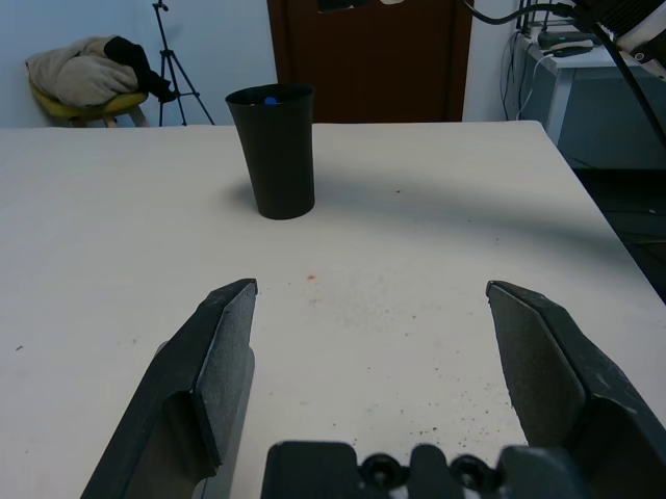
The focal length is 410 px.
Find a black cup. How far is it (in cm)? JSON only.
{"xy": [272, 114], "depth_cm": 33.1}
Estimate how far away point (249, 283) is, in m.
0.109
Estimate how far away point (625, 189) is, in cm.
181.2
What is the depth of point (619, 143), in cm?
181.7
